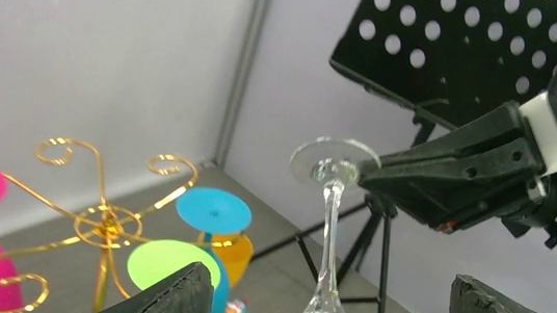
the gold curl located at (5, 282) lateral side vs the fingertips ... left
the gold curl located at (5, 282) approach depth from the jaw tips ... 5.9 in
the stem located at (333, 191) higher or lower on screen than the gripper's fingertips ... higher
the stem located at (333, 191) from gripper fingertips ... 6.8 in
